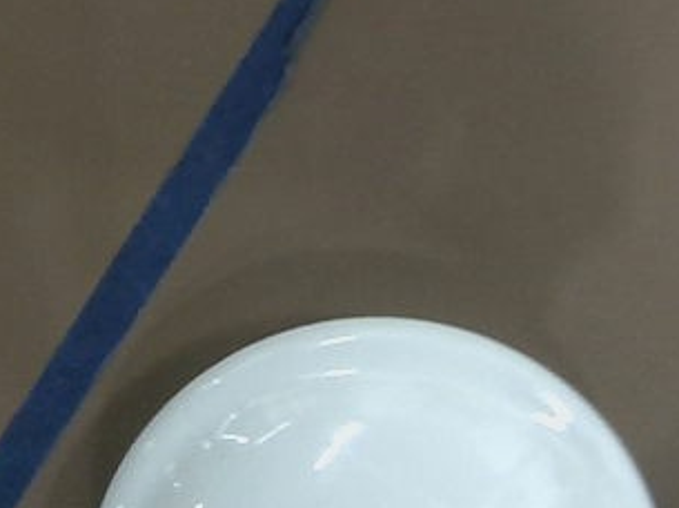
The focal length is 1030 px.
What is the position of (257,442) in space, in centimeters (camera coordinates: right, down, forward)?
(-1.5, 3.4, 19.1)

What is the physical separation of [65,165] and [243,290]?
4.2 centimetres

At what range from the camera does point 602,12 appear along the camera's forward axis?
18.9 cm

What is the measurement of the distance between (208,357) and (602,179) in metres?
0.08

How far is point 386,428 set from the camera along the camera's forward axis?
0.19 meters

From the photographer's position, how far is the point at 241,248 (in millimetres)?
201

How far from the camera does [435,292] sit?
20.1 centimetres

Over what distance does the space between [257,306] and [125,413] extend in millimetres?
34

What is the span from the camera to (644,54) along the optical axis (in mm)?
191

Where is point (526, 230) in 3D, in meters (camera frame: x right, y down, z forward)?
(0.036, -0.005, 0.198)

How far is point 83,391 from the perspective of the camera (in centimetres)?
20.7

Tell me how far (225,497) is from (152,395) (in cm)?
2.7

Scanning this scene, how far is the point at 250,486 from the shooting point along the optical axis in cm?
19.2

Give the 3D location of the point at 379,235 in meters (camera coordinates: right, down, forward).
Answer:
(0.008, -0.004, 0.199)

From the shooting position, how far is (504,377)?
0.624 ft

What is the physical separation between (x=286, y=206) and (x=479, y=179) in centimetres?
3.7

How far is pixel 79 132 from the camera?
19.7 centimetres
